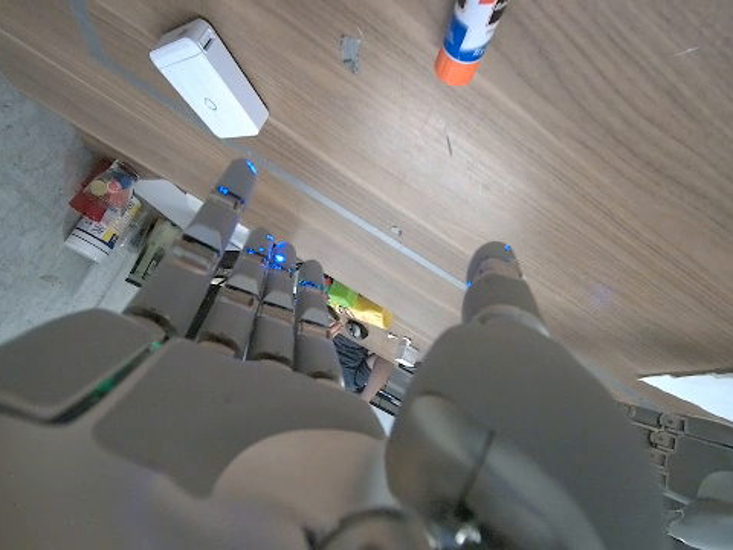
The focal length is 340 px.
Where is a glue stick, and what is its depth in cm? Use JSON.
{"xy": [460, 52], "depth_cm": 20.3}
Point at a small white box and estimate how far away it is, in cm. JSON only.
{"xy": [193, 60], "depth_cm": 29.8}
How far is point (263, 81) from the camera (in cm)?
32.7
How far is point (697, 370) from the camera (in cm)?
43.8
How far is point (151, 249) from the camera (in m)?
1.092
